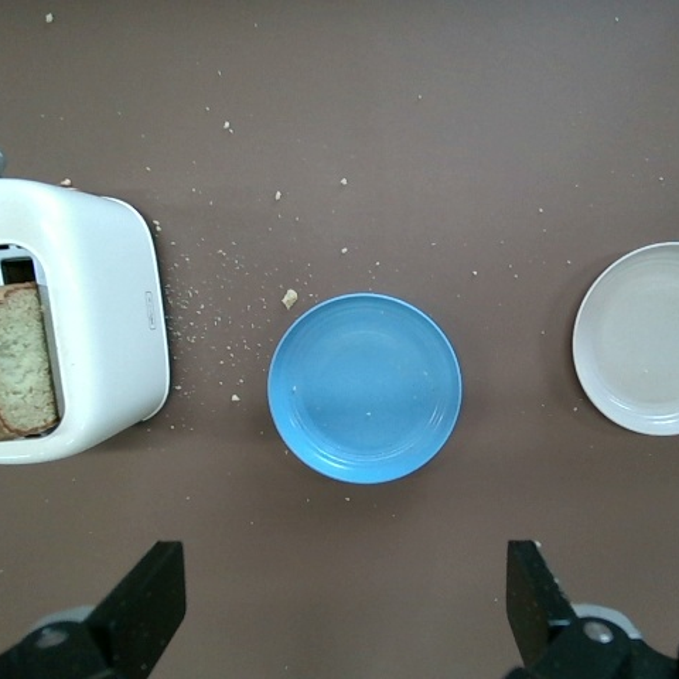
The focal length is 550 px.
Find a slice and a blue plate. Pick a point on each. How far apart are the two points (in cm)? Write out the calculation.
Slice: at (2, 364), depth ≈ 37.6 cm
Blue plate: at (364, 381), depth ≈ 57.8 cm
Offset across the image ≈ 24.5 cm
Depth offset = 57.8 − 37.6 = 20.2 cm
Distance = √(offset across the image² + depth offset²) = √(24.5² + 20.2²) = 31.8 cm
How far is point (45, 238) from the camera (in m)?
0.409
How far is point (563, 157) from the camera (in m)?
0.556
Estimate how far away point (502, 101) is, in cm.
54.9
